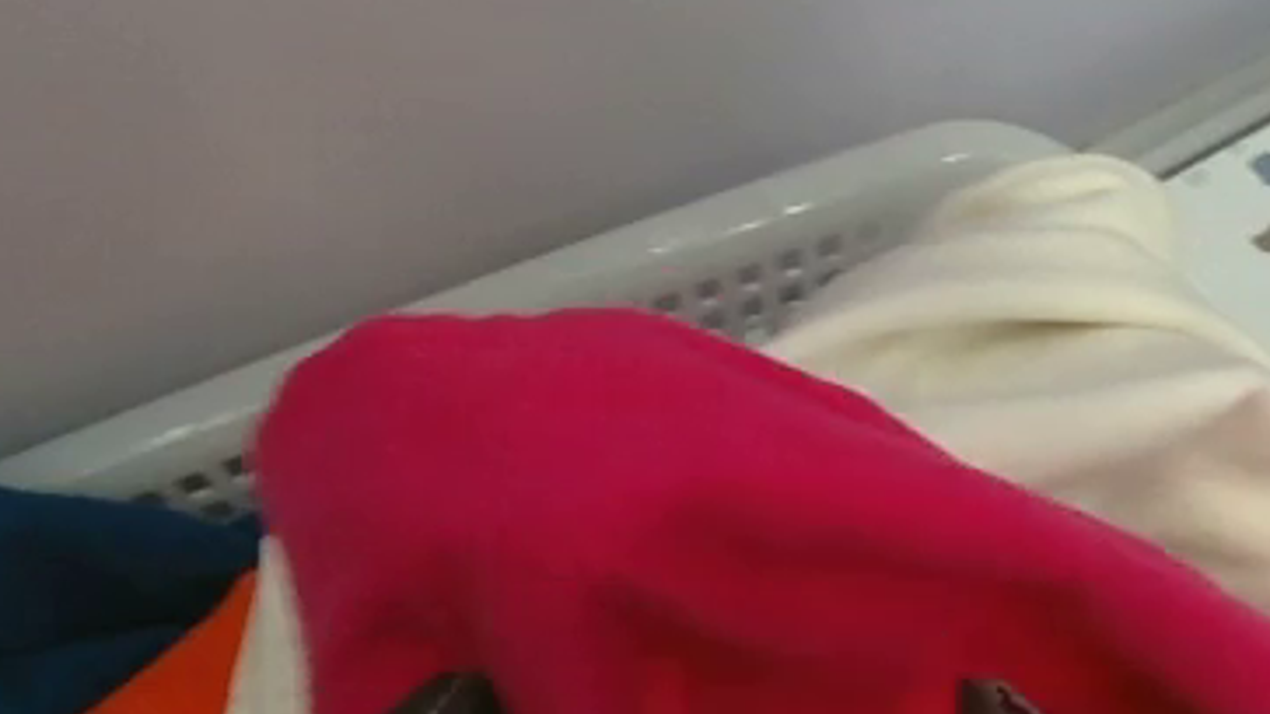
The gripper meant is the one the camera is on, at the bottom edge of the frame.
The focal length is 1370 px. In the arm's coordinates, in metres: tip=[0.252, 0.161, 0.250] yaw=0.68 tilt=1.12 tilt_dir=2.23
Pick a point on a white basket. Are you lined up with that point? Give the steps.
White basket: pixel (729, 260)
Where the gripper would land if lowered straight down: (720, 708)
Gap right in the image ≈ 0.000 m
Gap up in the image ≈ 0.118 m
Image right, in the arm's axes = (cos(yaw), sin(yaw)) = (cos(0.68), sin(0.68)) = (0.778, 0.629)
Image up, in the arm's axes = (-sin(yaw), cos(yaw)) = (-0.629, 0.778)
Move = gap right * image right + gap up * image up = 0.000 * (0.778, 0.629) + 0.118 * (-0.629, 0.778) = (-0.074, 0.092) m
Target = tip + move = (0.252, 0.161) + (-0.074, 0.092) = (0.178, 0.253) m
Length of the move = sqrt((-0.074)^2 + 0.092^2) = 0.118 m
Lined up (within 0.02 m)? 0.118 >= 0.02, so no
